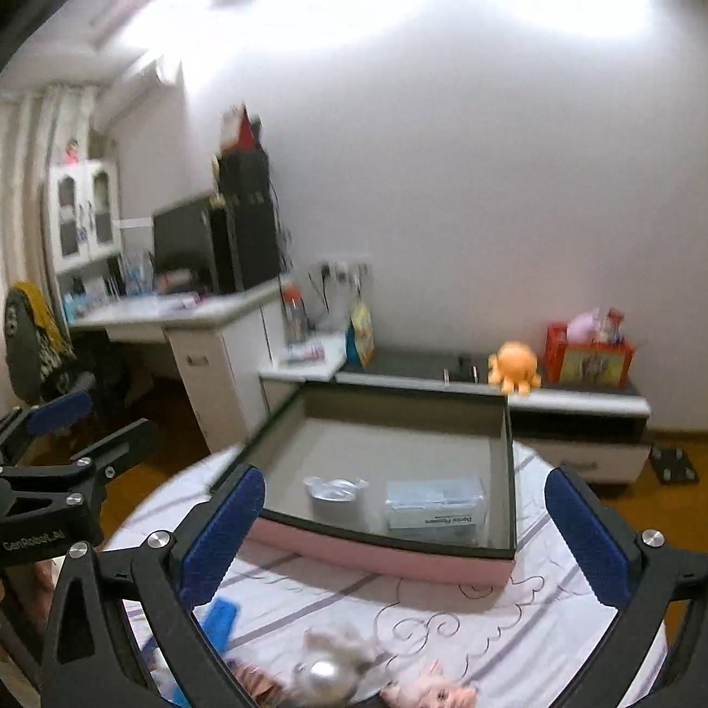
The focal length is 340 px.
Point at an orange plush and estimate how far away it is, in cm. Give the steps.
Location: (513, 365)
Edge pixels: (514, 342), (514, 389)
Apparent span = 389 - 342 = 47 px
Actual span ≈ 16.0 cm
Distance from the camera = focal length * actual span / apparent span = 340 * 16.0 / 47 = 115.7 cm
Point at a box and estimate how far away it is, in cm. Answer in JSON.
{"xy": [604, 365], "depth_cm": 106.2}
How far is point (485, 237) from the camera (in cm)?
116.4
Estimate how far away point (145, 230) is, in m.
1.482
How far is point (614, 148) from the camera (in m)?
0.868
